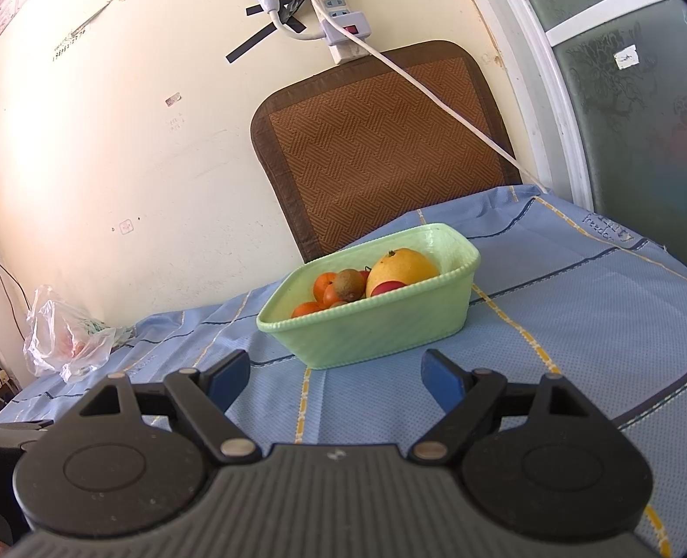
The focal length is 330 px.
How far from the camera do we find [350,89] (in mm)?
421

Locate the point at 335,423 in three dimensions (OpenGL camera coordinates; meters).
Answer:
(-0.004, -0.087, -0.182)

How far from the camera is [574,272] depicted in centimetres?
22.9

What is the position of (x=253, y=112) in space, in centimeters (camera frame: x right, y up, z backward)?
(-14.3, 26.7, -46.1)

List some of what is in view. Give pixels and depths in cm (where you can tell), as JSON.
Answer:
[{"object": "basket", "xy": [377, 329], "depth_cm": 21.5}, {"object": "white cable", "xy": [429, 93]}]

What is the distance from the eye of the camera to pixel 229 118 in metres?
0.47

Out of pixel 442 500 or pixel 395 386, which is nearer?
pixel 442 500

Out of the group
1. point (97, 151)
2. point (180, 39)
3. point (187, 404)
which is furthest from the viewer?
point (97, 151)

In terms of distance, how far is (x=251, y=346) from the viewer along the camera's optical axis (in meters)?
0.32

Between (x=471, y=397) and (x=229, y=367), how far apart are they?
0.08m

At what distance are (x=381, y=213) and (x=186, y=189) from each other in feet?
1.11

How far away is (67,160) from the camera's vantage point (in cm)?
48.2

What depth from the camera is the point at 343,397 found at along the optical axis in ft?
0.67

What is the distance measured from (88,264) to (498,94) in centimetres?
87.6

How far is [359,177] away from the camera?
1.560ft

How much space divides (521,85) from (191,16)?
0.58 meters

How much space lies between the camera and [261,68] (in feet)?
1.43

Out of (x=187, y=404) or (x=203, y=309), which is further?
(x=203, y=309)
